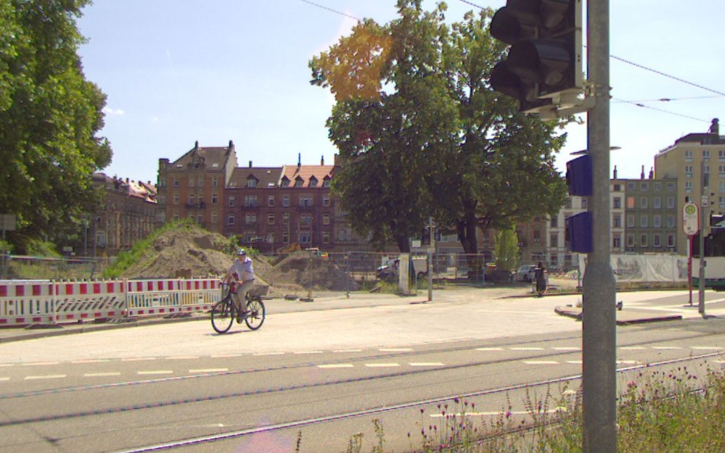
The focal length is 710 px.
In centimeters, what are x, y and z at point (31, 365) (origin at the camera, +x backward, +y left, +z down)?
(-1011, 478, 193)

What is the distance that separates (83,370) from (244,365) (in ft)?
7.20

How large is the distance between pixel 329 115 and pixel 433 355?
49.8 metres

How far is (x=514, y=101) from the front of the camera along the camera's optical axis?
12.9ft

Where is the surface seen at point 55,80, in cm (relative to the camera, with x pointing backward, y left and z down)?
(-2941, 1276, -581)

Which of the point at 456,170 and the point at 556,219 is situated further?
the point at 456,170

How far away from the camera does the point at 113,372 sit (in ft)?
29.8

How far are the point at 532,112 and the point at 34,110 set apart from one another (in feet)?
94.3

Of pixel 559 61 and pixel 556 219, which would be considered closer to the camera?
pixel 559 61

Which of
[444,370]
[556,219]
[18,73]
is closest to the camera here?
[556,219]

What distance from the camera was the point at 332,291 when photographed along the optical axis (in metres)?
33.4

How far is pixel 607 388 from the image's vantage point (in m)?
8.34

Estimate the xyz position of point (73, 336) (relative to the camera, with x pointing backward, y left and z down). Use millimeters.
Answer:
(-14179, 5841, 2141)

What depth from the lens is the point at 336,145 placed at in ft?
181

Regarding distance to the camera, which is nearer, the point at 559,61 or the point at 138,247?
the point at 559,61

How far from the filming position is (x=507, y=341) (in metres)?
12.9

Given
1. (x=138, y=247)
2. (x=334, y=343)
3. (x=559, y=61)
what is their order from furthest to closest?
1. (x=138, y=247)
2. (x=334, y=343)
3. (x=559, y=61)

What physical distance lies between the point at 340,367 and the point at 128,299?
1485 cm

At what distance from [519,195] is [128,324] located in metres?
39.9

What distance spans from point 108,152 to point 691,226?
33.6 meters

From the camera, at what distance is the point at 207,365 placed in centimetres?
977

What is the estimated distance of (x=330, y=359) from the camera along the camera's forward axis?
33.8ft

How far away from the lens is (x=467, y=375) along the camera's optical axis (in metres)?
9.19
